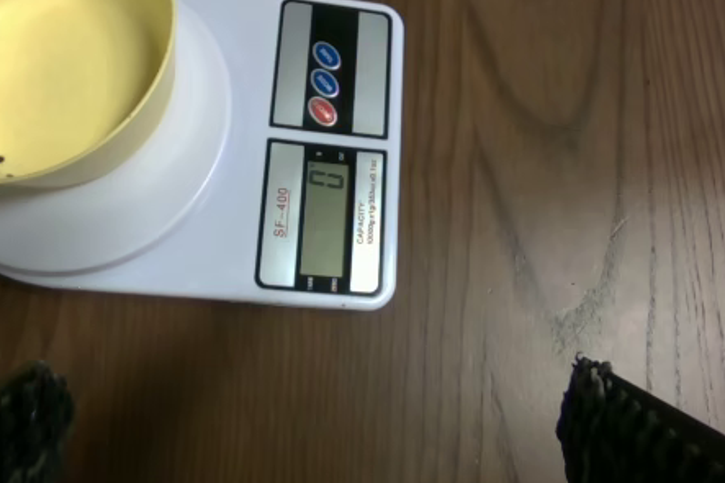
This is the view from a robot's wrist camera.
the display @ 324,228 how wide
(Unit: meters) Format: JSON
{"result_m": 0.018}
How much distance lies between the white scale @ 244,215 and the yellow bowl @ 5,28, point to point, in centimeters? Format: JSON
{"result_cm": 13.1}
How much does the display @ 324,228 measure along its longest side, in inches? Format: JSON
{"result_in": 2.0}
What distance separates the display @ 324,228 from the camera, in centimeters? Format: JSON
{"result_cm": 23.9}
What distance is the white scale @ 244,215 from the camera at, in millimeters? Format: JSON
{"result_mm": 236}
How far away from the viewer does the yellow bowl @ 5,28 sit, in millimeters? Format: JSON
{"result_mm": 229}
